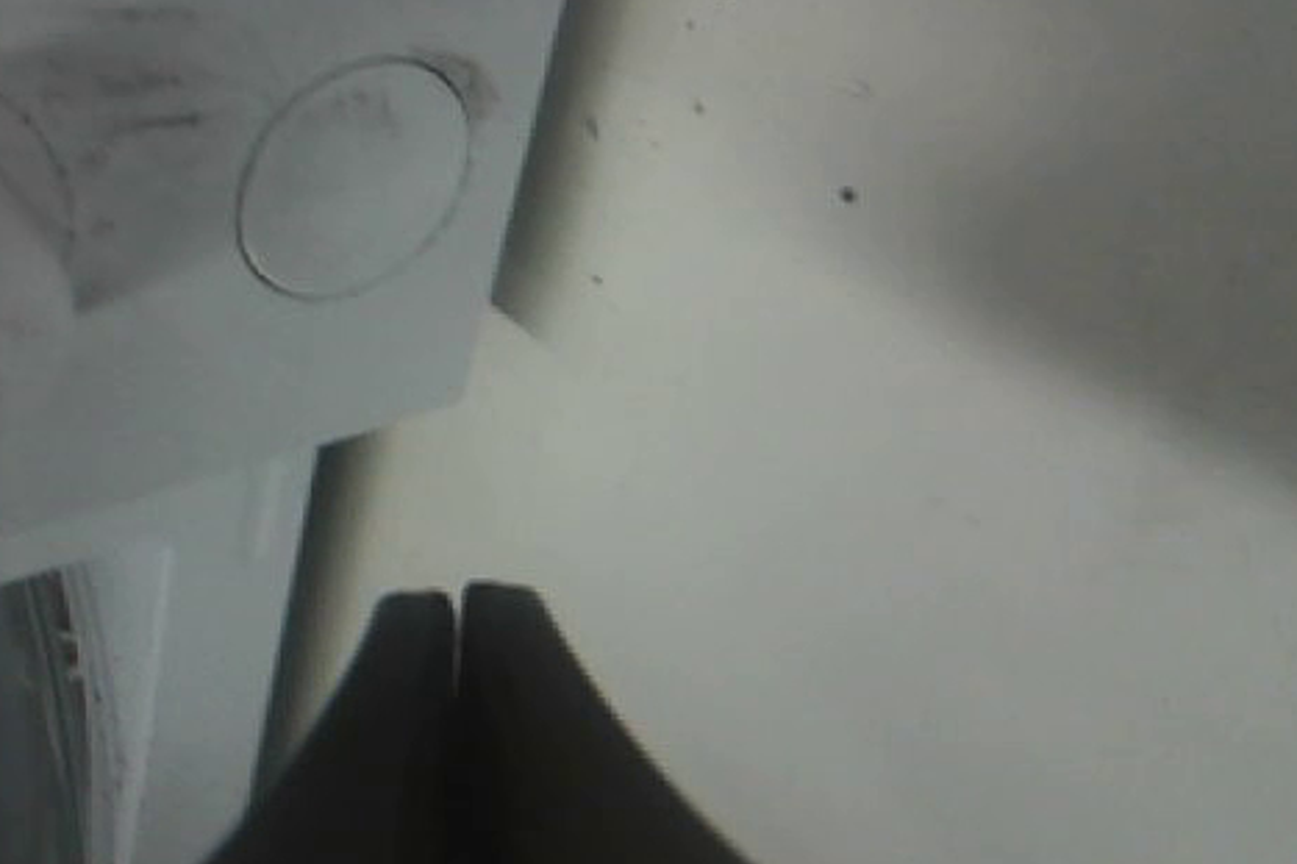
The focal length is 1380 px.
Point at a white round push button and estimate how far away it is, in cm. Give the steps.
Location: (356, 170)
Edge pixels: (259, 273), (448, 85)
Span in the image = √((448 - 259)² + (273 - 85)²) = 267 px
Physical span ≈ 3.4 cm
Depth = focal length · physical span / span in the image = 1380 · 3.4 / 267 = 17.6 cm
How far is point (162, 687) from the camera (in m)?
0.219
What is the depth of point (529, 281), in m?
0.231
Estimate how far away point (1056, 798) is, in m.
0.168
